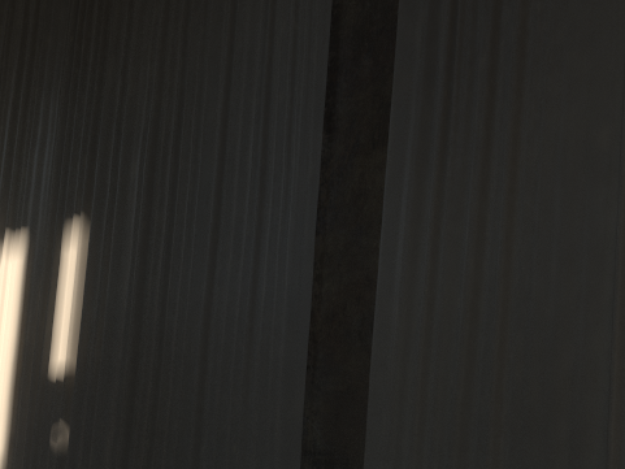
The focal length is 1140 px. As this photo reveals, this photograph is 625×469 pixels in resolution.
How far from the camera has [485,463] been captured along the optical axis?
8773 mm

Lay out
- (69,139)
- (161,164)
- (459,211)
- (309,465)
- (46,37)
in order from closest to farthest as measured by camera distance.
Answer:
1. (459,211)
2. (309,465)
3. (161,164)
4. (69,139)
5. (46,37)

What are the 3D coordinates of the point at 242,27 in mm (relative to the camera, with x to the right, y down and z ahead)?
(-720, -2175, 12566)

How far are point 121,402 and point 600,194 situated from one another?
21.8 ft

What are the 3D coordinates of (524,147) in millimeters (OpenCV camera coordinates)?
(1711, -705, 9199)

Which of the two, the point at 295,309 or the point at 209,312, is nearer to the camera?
the point at 295,309

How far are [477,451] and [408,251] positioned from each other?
193 centimetres

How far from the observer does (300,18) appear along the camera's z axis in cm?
1177

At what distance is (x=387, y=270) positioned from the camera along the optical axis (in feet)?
33.2

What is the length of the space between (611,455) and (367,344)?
3029 millimetres

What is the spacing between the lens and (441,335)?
9.42 meters

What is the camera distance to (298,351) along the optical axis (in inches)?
428

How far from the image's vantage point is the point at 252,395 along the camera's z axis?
11280mm

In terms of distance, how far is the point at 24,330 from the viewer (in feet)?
49.4

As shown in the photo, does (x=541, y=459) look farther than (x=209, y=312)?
No

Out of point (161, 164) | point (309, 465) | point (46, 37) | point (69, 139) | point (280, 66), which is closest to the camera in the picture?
point (309, 465)

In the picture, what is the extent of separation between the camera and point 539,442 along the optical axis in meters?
8.47

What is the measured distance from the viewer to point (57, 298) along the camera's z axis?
47.5 ft

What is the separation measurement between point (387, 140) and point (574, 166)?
2387 mm

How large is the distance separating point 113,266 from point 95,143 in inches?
70.4

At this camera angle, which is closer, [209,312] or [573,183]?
[573,183]

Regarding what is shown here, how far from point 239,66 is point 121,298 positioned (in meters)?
3.03

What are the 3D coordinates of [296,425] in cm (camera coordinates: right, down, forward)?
(-15, 179, 1069)
